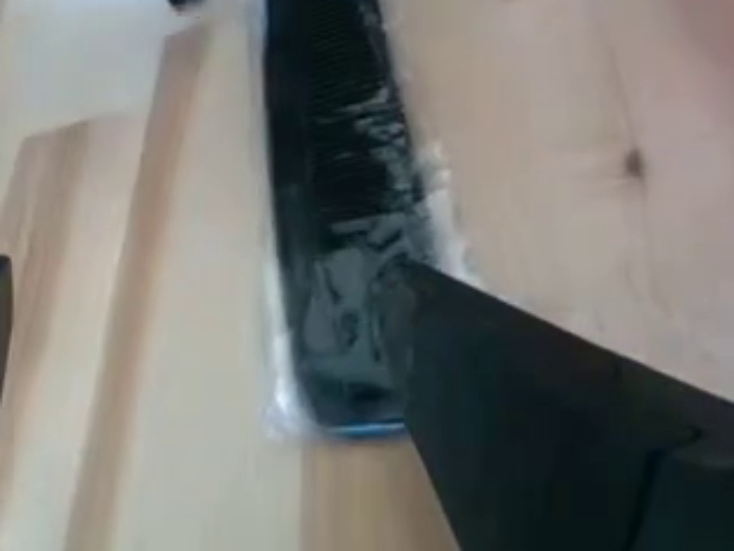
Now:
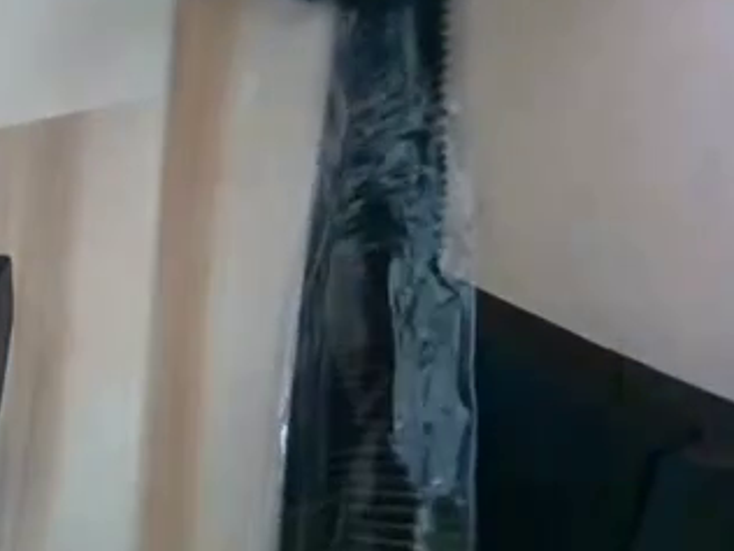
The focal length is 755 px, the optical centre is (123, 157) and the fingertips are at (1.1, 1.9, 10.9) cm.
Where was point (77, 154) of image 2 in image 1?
[81, 153]
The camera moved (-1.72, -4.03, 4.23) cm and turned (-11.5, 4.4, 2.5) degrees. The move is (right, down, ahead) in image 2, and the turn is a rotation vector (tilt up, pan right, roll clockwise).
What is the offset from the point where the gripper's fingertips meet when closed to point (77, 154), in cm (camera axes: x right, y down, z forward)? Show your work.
Match in image 1: (81, 153)
Lens distortion: small
With the camera's turn undone = (81, 153) rotated by (11.5, -4.4, -2.5) degrees = (17, 2)
Shift in y = 2 − 154 = -152 px
Pixels from centre = 2 − 157 = -155 px
Depth = (focal length × move down − pixels from centre × move ahead) / shift = (755 × (-4.03) − (-155) × 4.23) / (-152) = (-3042.65 − (-655.65)) / (-152) = -2387 / (-152) = 15.7 cm
Right of the camera = (x − centre x) × depth / focal length = (77 − 123) × 15.7 / 755 = -1.0 cm
Down from the camera = (y − centre y) × depth / focal length = (154 − 157) × 15.7 / 755 = -0.1 cm
Offset = (right, down, depth) − fingertips = (-1.0, -0.1, 15.7) − (1.1, 1.9, 10.9) = (-2.1, -2.0, 4.8) cm
Would the fingertips close on that exact spot? no
